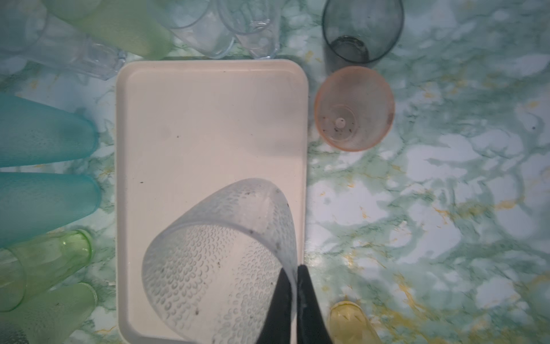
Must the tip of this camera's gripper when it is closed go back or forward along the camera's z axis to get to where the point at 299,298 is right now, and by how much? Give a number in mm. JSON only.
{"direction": "back", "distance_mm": 24}

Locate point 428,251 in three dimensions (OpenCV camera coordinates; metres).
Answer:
(0.181, 0.104, 0.253)

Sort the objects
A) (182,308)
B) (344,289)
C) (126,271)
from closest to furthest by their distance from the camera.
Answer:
1. (182,308)
2. (344,289)
3. (126,271)

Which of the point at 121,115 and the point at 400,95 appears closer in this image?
the point at 400,95

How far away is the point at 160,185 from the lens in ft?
0.911

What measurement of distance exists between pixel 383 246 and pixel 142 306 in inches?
14.16

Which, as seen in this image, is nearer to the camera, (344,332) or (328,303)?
(344,332)

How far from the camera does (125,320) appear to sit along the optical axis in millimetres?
288

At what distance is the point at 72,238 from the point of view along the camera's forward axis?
27.3cm

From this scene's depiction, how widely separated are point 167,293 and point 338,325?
23.5cm

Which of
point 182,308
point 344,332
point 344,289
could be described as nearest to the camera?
point 182,308

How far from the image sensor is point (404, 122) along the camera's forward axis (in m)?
0.251

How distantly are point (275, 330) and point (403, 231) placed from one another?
25.3cm

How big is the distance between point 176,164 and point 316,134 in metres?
0.202

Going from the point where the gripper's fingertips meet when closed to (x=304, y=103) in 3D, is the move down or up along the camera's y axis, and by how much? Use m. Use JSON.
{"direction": "up", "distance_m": 0.129}

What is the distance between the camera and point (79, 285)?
0.293 meters

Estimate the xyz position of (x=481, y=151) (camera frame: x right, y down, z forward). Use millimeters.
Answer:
(242, -17, 244)

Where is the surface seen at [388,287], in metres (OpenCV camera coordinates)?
(0.131, 0.152, 0.259)

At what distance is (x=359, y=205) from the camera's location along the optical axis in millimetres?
259

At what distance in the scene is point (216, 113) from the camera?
267mm

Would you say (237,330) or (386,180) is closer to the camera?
(237,330)

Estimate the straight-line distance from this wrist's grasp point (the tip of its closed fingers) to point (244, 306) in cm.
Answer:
4.4

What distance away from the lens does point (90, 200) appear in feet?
0.901

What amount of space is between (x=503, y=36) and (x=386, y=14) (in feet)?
0.575

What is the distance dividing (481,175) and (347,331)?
24.9cm

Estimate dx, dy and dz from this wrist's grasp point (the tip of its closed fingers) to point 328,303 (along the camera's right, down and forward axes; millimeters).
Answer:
(54, 126, 172)

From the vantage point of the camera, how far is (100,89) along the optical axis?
0.284 metres
